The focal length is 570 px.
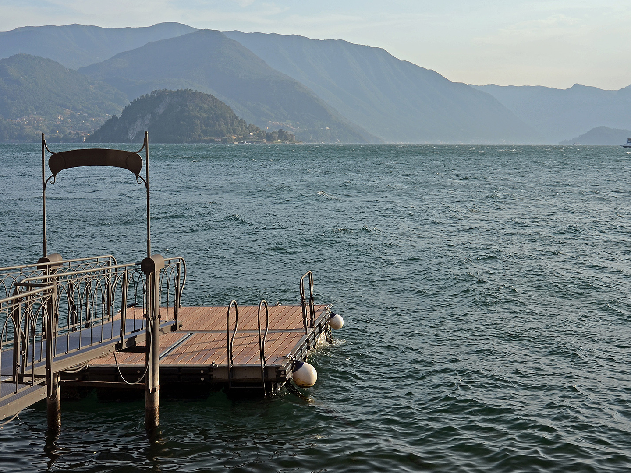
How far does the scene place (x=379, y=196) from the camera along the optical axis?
4909 cm

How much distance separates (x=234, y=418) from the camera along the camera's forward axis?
10.1 meters

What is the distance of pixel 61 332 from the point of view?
412 inches

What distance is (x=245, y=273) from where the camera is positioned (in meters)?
22.0

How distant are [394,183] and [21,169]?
172 ft

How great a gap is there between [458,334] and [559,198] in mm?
37067

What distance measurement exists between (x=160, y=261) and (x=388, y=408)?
197 inches

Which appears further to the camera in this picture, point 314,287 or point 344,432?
point 314,287

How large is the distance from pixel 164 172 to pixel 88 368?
69290 millimetres

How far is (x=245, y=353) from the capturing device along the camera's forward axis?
1131 cm

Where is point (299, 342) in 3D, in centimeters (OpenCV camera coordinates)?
(-33, 225, 1200)

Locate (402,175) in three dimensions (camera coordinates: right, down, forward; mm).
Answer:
(10924, -7617, 71061)

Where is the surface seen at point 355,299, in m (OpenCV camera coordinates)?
(1.30, 2.07, 18.49)

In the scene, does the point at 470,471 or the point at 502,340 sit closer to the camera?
the point at 470,471

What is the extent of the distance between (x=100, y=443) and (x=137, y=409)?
1.35 meters

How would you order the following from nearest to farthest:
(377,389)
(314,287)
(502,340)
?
(377,389) → (502,340) → (314,287)

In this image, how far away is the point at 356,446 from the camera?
360 inches

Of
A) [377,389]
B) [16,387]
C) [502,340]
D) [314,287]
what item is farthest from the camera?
[314,287]

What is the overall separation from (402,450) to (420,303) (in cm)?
935

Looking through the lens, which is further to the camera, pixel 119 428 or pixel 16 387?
pixel 119 428

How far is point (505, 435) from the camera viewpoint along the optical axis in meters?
9.52

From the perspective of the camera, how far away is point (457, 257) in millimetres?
24537

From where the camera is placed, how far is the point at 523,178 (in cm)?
6714
